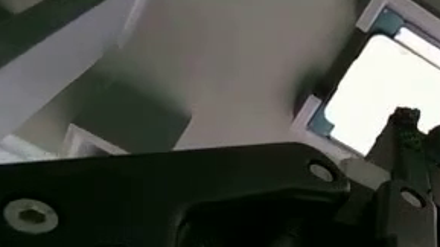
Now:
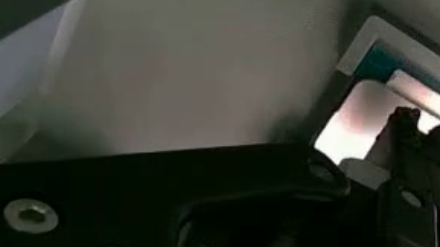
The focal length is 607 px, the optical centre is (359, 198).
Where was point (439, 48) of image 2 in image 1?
[435, 11]
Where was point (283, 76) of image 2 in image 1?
[312, 35]
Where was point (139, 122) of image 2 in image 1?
[195, 73]
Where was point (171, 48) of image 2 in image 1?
[224, 11]
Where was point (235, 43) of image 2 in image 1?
[275, 8]
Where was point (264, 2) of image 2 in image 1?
out of view
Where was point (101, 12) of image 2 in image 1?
out of view
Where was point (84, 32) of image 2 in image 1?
out of view
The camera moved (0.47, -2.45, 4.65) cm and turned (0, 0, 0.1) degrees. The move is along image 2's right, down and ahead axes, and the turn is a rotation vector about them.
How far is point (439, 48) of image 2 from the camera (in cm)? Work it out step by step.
Same point in image 1: (435, 11)
Lens distortion: small
Without the rotation = (435, 11) rotated by (0, 0, -0.1) degrees = (435, 11)
Parallax in y = 11 - 48 = -37 px
Pixels from centre = 11 - 198 = -187 px
Depth = (focal length × move down - pixels from centre × move ahead) / parallax = (607 × (-2.45) - (-187) × 4.65) / (-37) = (-1487.15 - (-869.55)) / (-37) = -617.6 / (-37) = 16.7 cm
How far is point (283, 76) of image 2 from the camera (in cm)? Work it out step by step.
Same point in image 1: (312, 35)
Lens distortion: small
Without the rotation = (312, 35) rotated by (0, 0, -0.1) degrees = (312, 35)
Parallax in y = 35 - 76 = -41 px
Pixels from centre = 35 - 198 = -163 px
Depth = (focal length × move down - pixels from centre × move ahead) / parallax = (607 × (-2.45) - (-163) × 4.65) / (-41) = (-1487.15 - (-757.95)) / (-41) = -729.2 / (-41) = 17.8 cm
